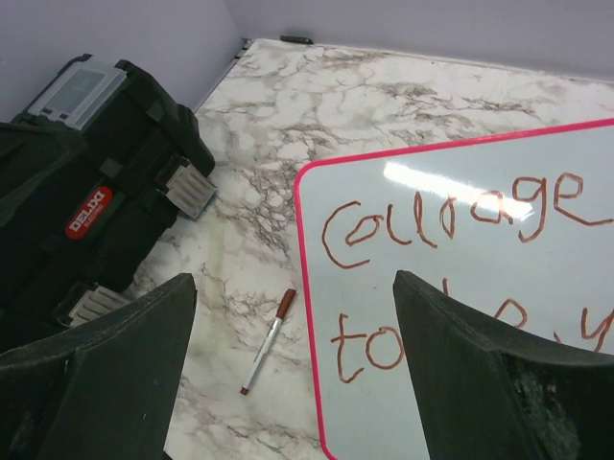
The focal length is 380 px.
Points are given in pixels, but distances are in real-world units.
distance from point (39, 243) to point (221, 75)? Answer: 0.556 m
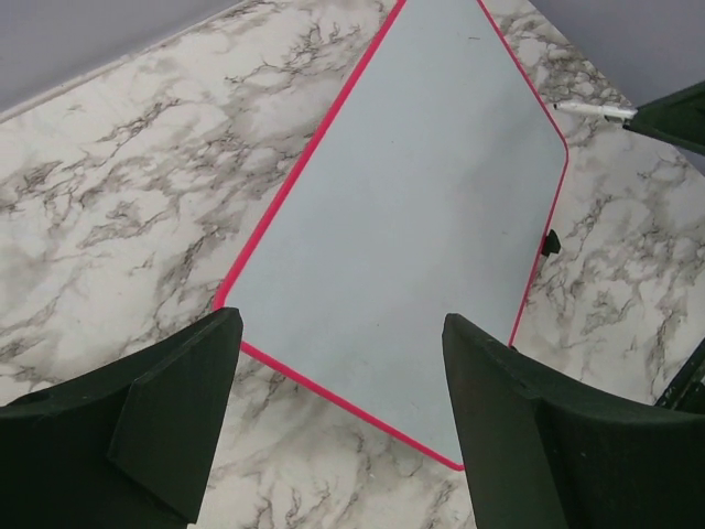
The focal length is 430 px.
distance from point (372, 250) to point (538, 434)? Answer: 0.265 m
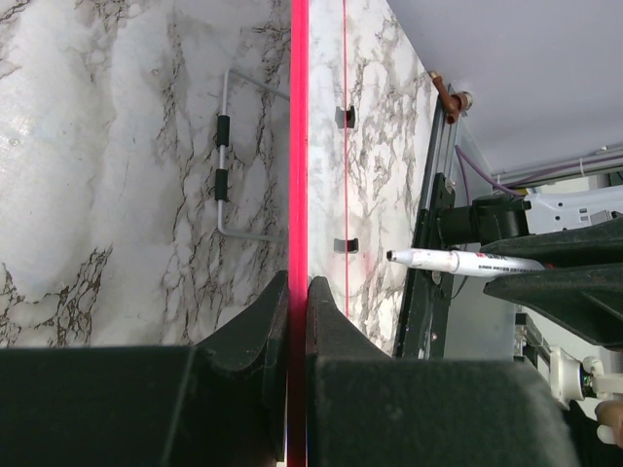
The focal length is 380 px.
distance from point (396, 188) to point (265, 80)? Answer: 0.265 m
